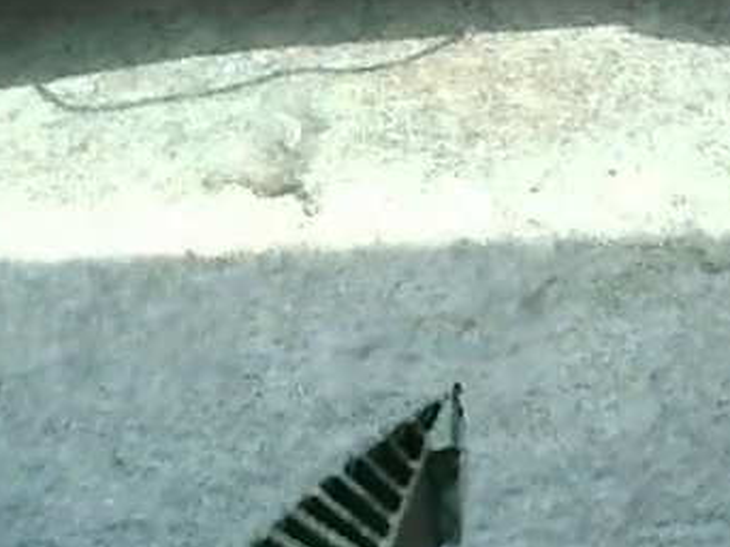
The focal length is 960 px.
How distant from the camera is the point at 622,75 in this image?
0.316m

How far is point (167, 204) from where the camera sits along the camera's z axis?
31.6 cm

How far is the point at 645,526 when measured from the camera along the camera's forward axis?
227mm

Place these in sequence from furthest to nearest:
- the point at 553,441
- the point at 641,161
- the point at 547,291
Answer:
the point at 641,161
the point at 547,291
the point at 553,441

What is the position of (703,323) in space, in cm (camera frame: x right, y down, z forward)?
(9.3, 1.4, 25.6)

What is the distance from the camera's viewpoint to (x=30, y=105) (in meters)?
0.353

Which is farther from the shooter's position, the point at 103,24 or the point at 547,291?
the point at 103,24

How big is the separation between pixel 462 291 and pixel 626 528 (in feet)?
0.272

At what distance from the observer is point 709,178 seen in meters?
0.285

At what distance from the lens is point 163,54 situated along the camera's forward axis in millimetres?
358

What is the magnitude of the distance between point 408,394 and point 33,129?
6.72 inches

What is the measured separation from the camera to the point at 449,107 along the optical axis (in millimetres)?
320

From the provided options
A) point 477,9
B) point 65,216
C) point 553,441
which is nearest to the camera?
point 553,441

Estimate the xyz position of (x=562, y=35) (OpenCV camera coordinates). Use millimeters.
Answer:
(69, -83, 332)

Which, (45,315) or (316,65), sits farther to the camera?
(316,65)

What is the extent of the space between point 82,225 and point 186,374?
0.230ft

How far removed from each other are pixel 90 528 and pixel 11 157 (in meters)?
0.142

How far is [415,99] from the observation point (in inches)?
12.81

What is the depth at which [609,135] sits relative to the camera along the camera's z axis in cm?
30.2

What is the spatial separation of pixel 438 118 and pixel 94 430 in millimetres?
142

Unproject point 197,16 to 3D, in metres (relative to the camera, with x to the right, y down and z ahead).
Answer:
(-0.061, -0.095, 0.368)

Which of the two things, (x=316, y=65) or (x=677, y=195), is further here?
(x=316, y=65)

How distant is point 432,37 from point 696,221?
0.393 ft
